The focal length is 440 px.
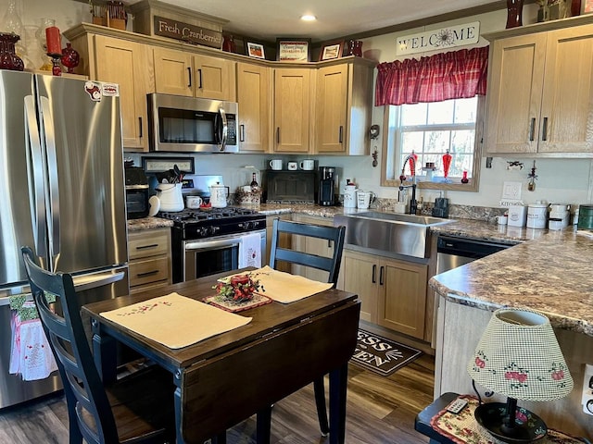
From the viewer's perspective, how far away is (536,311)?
1.30 m

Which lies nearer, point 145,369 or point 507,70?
point 145,369

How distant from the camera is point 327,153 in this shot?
415 cm

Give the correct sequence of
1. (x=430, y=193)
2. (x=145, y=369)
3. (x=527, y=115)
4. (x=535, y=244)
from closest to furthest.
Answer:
(x=145, y=369) < (x=535, y=244) < (x=527, y=115) < (x=430, y=193)

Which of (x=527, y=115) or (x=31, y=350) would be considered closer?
(x=31, y=350)

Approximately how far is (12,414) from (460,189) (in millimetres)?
3442

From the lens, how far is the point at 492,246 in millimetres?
2771

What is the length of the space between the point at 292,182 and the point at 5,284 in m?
2.72

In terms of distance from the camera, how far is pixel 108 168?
269 cm

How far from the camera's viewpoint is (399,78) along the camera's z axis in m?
3.86

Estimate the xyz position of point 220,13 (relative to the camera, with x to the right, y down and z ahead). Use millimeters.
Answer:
(-631, -1726, 3594)

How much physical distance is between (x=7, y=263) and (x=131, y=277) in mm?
821

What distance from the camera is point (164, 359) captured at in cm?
132

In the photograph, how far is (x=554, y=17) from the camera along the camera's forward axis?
2.81m

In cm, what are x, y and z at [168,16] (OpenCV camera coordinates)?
(-101, -162, 342)

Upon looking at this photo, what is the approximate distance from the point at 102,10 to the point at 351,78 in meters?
2.06

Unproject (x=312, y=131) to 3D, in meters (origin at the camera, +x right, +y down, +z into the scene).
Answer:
(0.16, -0.87, 4.21)

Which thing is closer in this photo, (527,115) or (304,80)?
(527,115)

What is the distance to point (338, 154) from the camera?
4.08 meters

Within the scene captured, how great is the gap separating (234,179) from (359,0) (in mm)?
2004

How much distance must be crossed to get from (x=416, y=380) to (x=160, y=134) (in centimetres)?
258

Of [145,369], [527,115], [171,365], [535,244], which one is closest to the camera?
[171,365]

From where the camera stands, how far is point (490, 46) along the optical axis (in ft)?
9.95
